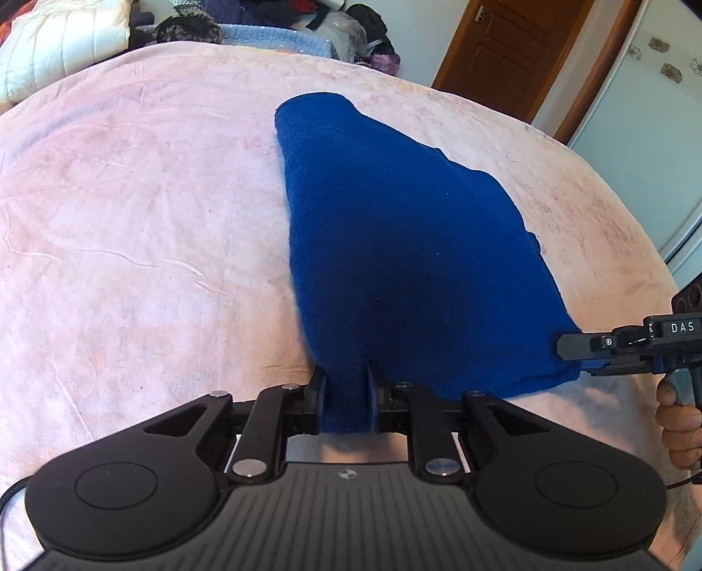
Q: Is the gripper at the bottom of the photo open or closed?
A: It is partly open, with its two fingertips a little apart and blue material between them.
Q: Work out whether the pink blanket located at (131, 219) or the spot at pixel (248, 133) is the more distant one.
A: The spot at pixel (248, 133).
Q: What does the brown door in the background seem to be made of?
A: Wood
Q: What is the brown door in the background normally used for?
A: Entering and leaving a room
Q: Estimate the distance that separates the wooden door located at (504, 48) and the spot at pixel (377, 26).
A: About 0.976 meters.
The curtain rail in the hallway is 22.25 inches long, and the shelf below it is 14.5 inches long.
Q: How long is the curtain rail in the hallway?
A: The curtain rail in the hallway is 22.25 inches long.
